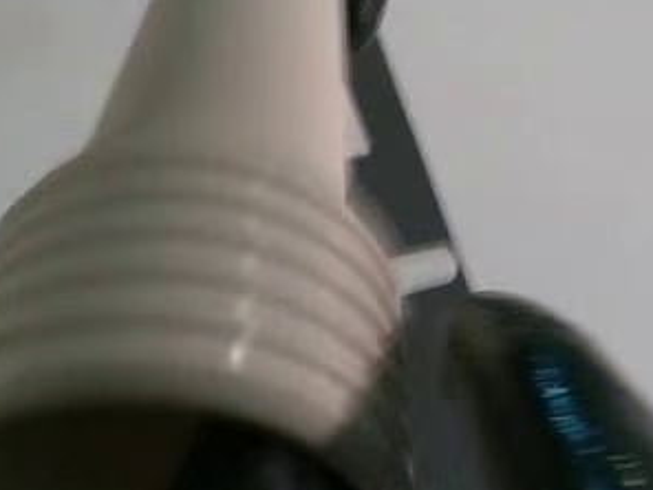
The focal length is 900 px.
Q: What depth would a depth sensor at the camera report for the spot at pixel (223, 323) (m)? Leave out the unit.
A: 0.066
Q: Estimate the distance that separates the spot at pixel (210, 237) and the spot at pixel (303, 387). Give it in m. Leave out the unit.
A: 0.014
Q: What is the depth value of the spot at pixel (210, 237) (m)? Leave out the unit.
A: 0.070
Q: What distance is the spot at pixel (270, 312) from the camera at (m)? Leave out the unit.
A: 0.069
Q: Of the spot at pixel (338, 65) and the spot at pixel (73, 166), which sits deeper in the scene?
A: spot at pixel (338, 65)
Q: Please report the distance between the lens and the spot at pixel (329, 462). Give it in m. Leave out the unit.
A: 0.067
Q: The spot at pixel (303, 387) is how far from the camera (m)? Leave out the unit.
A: 0.067
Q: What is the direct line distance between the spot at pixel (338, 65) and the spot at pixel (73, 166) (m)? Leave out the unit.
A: 0.047
